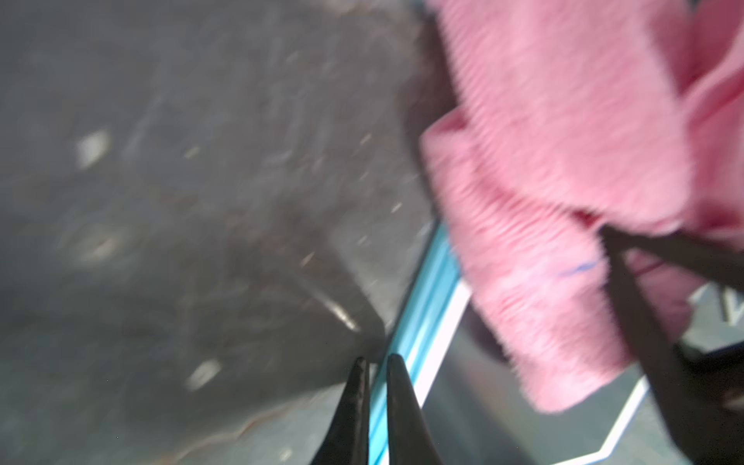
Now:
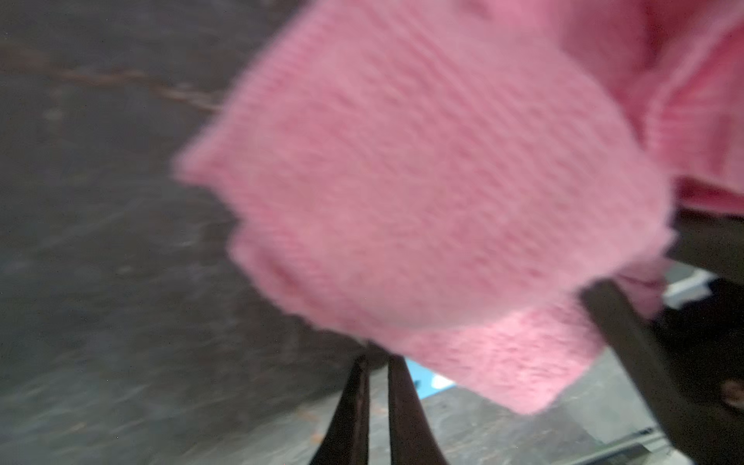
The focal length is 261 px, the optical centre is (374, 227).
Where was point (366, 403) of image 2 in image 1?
on the gripper
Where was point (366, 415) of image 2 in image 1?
on the gripper
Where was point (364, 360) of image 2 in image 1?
on the gripper
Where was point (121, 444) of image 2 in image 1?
out of view
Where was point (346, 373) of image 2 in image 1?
on the gripper
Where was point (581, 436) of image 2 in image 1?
out of view
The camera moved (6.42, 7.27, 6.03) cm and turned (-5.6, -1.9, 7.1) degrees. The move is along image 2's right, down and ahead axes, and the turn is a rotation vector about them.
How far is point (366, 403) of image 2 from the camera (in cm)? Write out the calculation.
In image 1: it moves with the camera, so can't triangulate
Estimated depth ~ 8.0 cm
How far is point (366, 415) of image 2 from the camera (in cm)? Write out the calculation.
In image 1: it moves with the camera, so can't triangulate
Estimated depth ~ 8.0 cm
